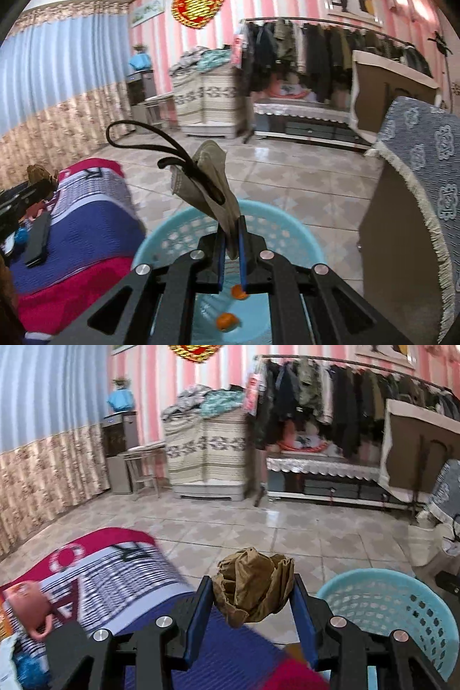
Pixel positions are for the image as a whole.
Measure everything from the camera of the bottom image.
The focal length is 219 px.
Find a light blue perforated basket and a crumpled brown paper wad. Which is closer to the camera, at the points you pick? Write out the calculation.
Light blue perforated basket: at (423, 613), depth ≈ 27.1 cm
Crumpled brown paper wad: at (250, 582), depth ≈ 10.9 cm
Comparison: 10.9 < 27.1
Closer to the camera: crumpled brown paper wad
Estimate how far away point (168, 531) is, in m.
1.51
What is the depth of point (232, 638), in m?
0.23
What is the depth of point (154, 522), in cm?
166.0
